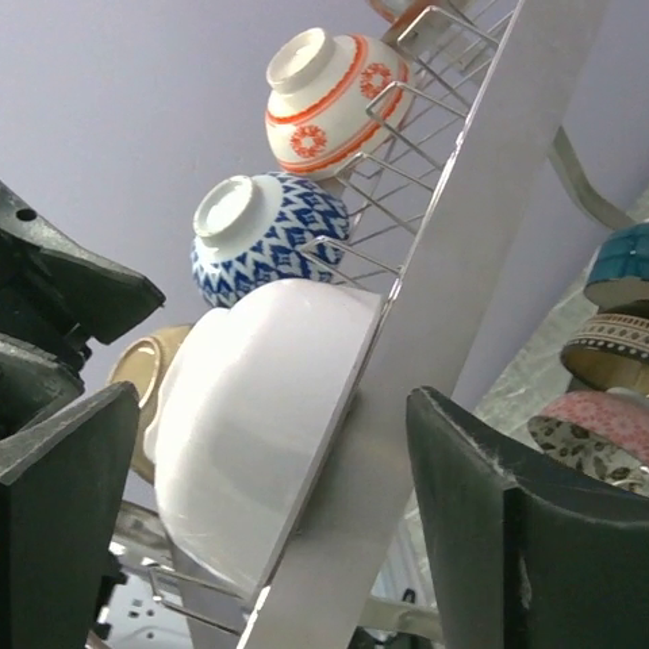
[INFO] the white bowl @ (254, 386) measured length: 92 millimeters
